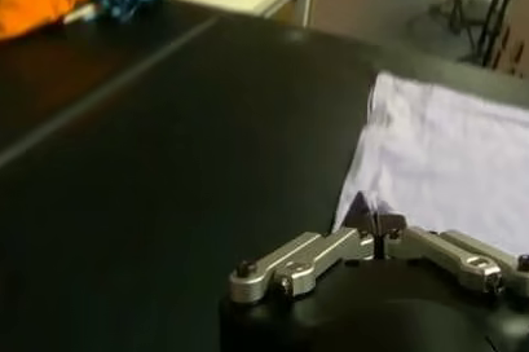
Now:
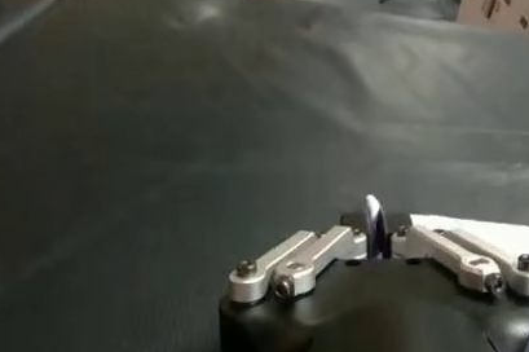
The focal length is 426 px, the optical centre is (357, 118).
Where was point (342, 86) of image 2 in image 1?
[367, 78]
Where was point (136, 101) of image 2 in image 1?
[260, 69]
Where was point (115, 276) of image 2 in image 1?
[256, 123]
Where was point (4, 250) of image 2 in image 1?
[210, 109]
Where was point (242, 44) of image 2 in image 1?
[314, 53]
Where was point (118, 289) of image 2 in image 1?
[258, 127]
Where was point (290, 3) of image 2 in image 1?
[343, 38]
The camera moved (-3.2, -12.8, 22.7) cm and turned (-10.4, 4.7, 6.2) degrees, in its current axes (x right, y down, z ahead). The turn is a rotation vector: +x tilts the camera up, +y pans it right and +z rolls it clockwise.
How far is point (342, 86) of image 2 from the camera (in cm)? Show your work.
In image 1: (367, 78)
Lens distortion: small
Without the rotation = (367, 78) rotated by (10.4, -4.7, -6.2) degrees = (323, -1)
Parallax in y = -1 - 86 = -87 px
Pixels from centre = -1 - 118 = -119 px
Depth = (focal length * move down - pixels from centre * move ahead) / parallax = (426 * (-12.8) - (-119) * 22.7) / (-87) = (-5452.8 - (-2701.3)) / (-87) = -2751.5 / (-87) = 31.6 cm
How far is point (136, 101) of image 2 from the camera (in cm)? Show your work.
In image 1: (260, 69)
Lens distortion: small
Without the rotation = (260, 69) rotated by (10.4, -4.7, -6.2) degrees = (209, 0)
Parallax in y = 0 - 101 = -101 px
Pixels from centre = 0 - 118 = -118 px
Depth = (focal length * move down - pixels from centre * move ahead) / parallax = (426 * (-12.8) - (-118) * 22.7) / (-101) = (-5452.8 - (-2678.6)) / (-101) = -2774.2 / (-101) = 27.5 cm
